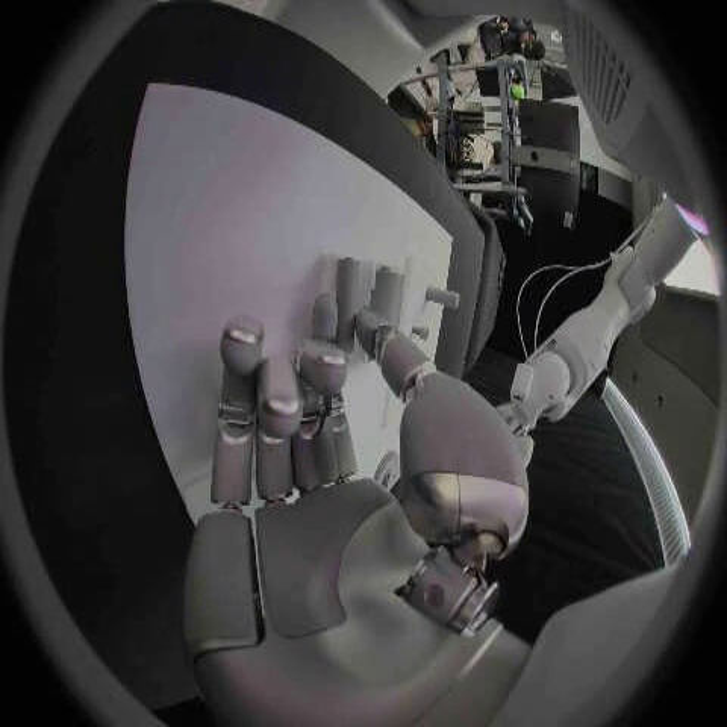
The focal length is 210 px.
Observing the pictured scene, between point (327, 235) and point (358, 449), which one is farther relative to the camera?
point (358, 449)

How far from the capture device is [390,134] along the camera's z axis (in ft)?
0.500

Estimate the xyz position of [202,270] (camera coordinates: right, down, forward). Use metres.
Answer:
(-0.078, -0.036, 0.079)

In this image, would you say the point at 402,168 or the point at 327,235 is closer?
the point at 327,235

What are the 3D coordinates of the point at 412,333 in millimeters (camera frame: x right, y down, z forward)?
(67, -28, 252)

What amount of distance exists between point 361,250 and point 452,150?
1.123 meters

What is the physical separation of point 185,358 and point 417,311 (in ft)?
0.792

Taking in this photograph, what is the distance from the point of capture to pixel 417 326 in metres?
0.246

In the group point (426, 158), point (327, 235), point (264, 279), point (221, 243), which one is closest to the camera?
point (221, 243)

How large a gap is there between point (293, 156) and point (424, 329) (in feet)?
0.653

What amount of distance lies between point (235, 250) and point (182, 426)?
83 mm

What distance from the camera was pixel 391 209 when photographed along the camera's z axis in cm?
17.7

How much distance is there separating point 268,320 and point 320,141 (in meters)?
0.103

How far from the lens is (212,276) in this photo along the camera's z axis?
0.276 feet

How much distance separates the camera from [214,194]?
7.2cm

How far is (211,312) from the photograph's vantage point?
0.088 metres

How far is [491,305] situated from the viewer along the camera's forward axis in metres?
1.109

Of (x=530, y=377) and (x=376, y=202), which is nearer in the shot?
(x=376, y=202)

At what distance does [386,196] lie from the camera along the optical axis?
0.168 meters

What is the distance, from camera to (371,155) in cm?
14.4

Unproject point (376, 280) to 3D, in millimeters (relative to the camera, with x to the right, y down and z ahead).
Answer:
(13, -51, 154)

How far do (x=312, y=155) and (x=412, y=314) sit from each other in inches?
7.12

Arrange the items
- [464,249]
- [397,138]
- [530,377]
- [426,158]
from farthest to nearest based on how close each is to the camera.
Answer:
[464,249] → [530,377] → [426,158] → [397,138]
